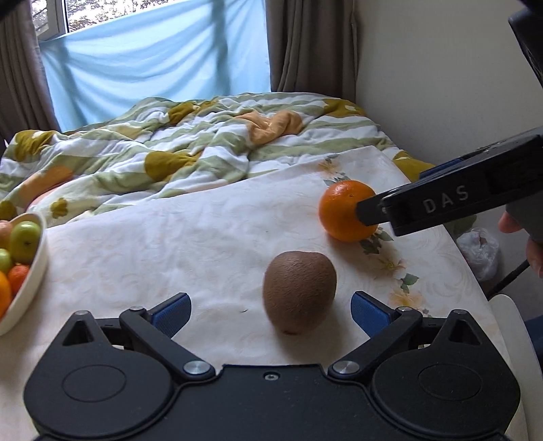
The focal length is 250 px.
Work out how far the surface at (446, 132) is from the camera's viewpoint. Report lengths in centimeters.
61.8

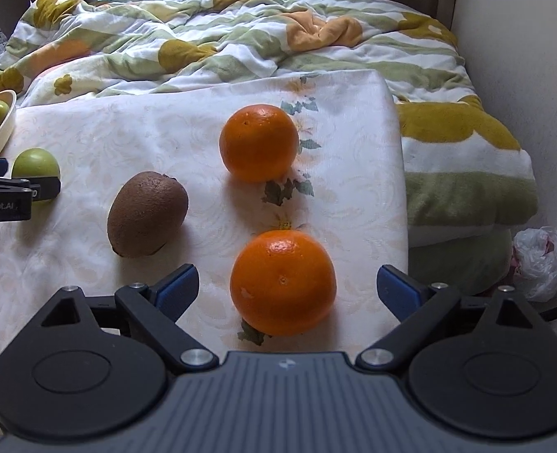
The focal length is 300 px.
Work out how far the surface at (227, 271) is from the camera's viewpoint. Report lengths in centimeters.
19.3

